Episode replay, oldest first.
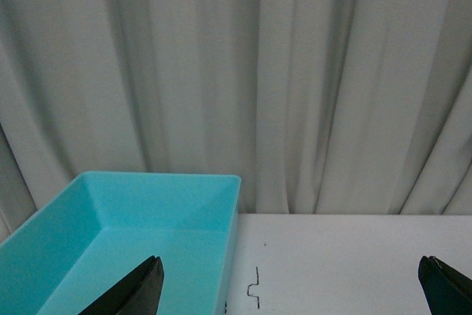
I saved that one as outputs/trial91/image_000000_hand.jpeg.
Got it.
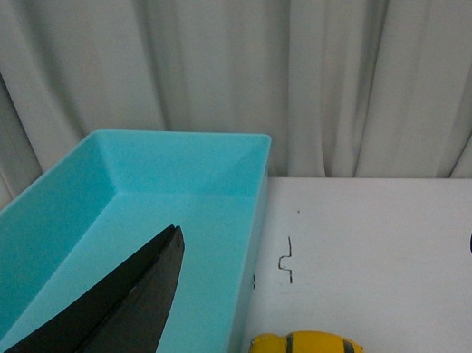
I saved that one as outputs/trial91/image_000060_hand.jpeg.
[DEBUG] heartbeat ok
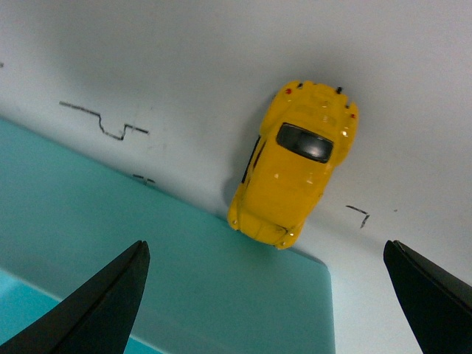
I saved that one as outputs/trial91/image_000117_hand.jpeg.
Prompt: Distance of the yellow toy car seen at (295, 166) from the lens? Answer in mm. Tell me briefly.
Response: Looks like 141 millimetres.

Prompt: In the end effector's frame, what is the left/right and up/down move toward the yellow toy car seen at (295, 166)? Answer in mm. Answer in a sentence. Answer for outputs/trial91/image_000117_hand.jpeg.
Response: It needs 20 millimetres right and 5 millimetres up.

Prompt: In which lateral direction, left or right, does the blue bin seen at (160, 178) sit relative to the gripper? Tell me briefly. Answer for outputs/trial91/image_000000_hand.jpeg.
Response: Looks like left.

